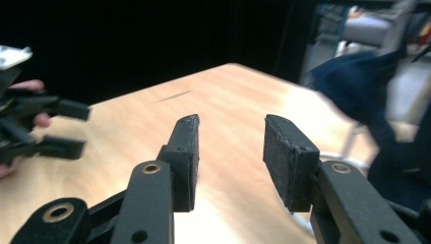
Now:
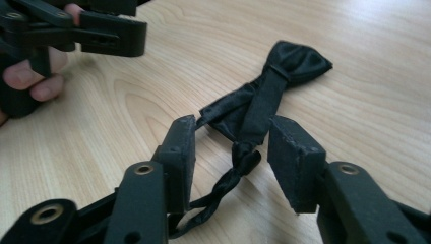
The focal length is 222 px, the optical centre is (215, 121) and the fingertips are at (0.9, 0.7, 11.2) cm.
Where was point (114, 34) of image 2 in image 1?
[63, 148]
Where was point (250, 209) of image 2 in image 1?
out of view
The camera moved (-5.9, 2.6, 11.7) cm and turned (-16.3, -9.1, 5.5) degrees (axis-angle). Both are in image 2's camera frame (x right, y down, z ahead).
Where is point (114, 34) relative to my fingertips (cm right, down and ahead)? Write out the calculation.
In image 1: (63, 148)
Lens distortion: small
Corrected for the turn = (63, 148) rotated by (16.3, 9.1, -5.5) degrees = (110, 96)
Shift in y = 96 − 34 = 62 px
Pixels from centre = 96 − 121 = -25 px
Depth = (focal length × move down − pixels from centre × move ahead) / shift = (222 × 2.6 − (-25) × 11.7) / 62 = (577.2 − (-292.5)) / 62 = 869.7 / 62 = 14.0 cm
Right of the camera = (x − centre x) × depth / focal length = (114 − 215) × 14.0 / 222 = -6.4 cm
Down from the camera = (y − centre y) × depth / focal length = (34 − 121) × 14.0 / 222 = -5.5 cm
From the fingertips = (right, down, depth) − fingertips = (-6.4, -5.5, 14.0) − (0.9, 0.7, 11.2) = (-7.3, -6.2, 2.8) cm
Between the fingers? no
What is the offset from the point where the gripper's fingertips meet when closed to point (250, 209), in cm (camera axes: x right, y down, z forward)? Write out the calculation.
In image 1: out of view, so can't triangulate
Depth ≈ 11.1 cm
Right of the camera = (x − centre x) × depth / focal length = (250 − 215) × 11.1 / 222 = 1.8 cm
Down from the camera = (y − centre y) × depth / focal length = (209 − 121) × 11.1 / 222 = 4.4 cm
From the fingertips = (right, down, depth) − fingertips = (1.8, 4.4, 11.1) − (0.9, 0.7, 11.2) = (0.9, 3.7, -0.1) cm
Between the fingers? no
